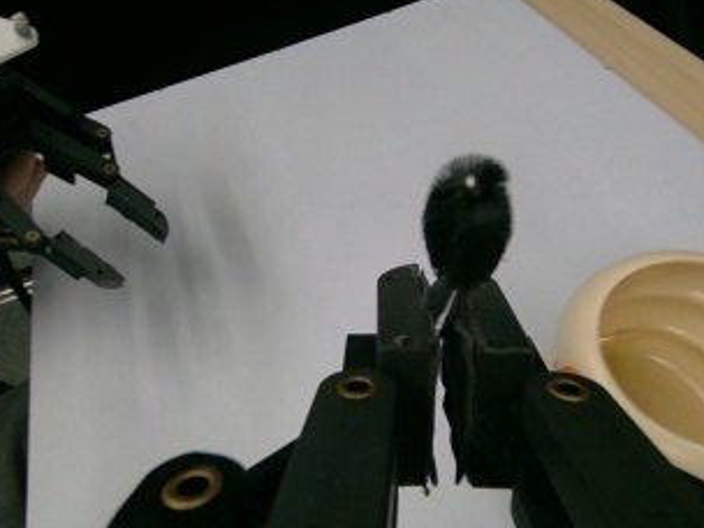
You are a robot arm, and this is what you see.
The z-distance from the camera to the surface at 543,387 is 2.7 inches.
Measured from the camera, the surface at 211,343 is 13.1 inches away.
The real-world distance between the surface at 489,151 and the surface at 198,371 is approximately 10.3 inches.
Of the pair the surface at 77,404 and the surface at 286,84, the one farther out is the surface at 286,84.
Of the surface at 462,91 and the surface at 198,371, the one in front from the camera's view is the surface at 198,371.
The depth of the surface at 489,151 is 15.1 inches.
